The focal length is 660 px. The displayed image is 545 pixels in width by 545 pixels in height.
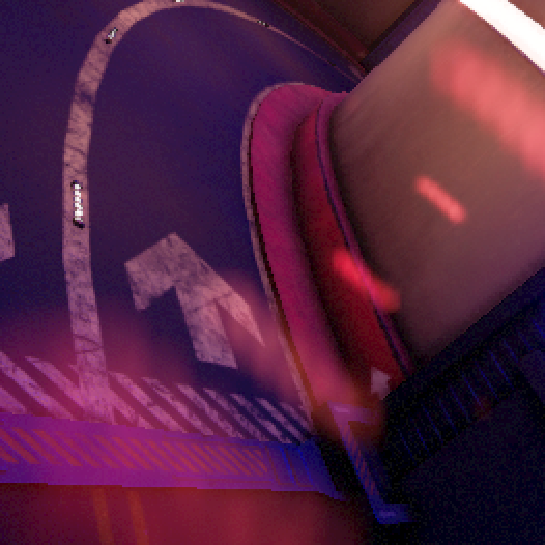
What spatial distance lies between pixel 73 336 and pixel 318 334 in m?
6.28

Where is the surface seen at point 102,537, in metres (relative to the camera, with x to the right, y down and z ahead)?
(-1.83, 3.00, 8.32)

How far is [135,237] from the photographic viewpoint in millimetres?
13041

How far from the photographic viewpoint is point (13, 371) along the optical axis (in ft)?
29.9

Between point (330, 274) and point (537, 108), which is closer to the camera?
point (537, 108)

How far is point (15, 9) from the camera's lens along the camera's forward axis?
15970 mm

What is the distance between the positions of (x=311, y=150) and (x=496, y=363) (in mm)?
11110

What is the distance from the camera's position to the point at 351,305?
15.7 m

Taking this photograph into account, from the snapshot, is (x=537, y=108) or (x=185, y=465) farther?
(x=537, y=108)

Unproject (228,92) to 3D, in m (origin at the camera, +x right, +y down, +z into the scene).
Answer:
(-1.34, -6.21, 23.13)

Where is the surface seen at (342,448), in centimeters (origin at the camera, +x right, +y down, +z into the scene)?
(135, 317, 1221)

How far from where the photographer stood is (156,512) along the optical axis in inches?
356

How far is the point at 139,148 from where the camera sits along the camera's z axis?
15610mm

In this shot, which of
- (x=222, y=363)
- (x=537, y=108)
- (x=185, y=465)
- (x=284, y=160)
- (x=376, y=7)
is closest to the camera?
(x=185, y=465)

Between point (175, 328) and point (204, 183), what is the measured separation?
5.71 metres

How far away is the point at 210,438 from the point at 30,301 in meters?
3.21

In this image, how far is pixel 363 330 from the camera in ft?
49.5

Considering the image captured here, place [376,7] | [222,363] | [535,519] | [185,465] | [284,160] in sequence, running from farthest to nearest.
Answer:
[376,7] > [284,160] > [222,363] > [535,519] > [185,465]

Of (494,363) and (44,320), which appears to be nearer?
(44,320)

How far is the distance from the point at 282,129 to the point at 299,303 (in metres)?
10.5

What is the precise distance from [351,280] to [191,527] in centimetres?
801

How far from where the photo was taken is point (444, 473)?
12122 millimetres

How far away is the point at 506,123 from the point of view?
1504 cm
